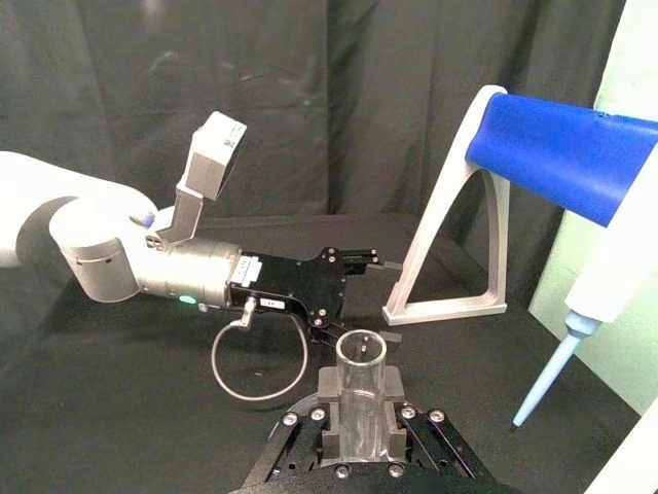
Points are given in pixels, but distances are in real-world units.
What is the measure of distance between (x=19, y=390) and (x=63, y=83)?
508 millimetres

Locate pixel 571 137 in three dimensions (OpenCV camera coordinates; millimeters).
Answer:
(182, -83, 301)

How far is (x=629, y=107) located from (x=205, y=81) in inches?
28.51

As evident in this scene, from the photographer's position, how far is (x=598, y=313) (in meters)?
0.23

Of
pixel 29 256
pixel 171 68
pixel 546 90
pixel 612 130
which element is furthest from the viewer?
pixel 546 90

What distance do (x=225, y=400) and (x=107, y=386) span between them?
0.12 m

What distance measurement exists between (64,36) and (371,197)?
0.58m

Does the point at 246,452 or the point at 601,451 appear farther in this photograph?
the point at 601,451

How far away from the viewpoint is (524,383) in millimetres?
425

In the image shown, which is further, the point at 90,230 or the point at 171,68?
the point at 171,68

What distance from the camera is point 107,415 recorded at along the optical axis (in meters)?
0.36

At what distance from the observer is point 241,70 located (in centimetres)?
67.0

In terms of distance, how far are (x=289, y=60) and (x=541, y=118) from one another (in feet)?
1.52

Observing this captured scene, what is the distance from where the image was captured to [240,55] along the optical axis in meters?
0.66

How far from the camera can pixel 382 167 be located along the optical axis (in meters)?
0.79

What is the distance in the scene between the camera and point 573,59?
2.333 ft

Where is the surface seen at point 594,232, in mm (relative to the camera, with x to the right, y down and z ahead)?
(509, -30, 766)

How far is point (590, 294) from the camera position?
0.771 ft

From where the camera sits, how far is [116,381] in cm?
39.5

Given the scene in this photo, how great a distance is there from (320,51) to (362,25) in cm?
8.5

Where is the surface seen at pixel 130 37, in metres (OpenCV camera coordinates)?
(-0.313, -0.332, 0.633)

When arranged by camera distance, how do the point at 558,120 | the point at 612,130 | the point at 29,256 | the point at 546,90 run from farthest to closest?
the point at 546,90
the point at 29,256
the point at 558,120
the point at 612,130

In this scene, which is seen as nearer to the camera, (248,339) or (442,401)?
(442,401)
